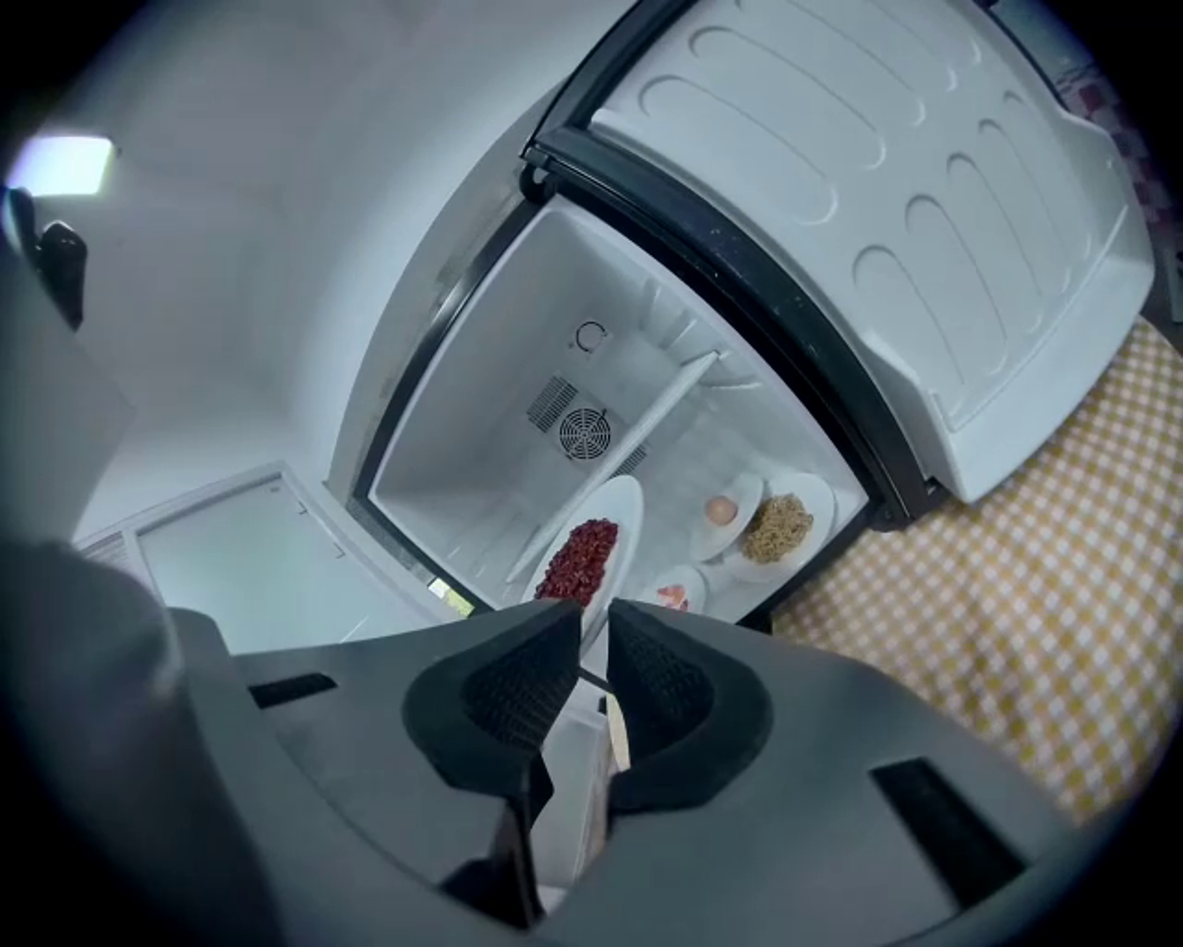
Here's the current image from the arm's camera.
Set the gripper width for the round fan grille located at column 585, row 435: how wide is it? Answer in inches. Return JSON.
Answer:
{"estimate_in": 3.1}
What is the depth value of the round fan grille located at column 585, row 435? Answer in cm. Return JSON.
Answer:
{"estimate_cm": 43.7}
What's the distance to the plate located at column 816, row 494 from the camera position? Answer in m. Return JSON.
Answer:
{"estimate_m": 0.270}
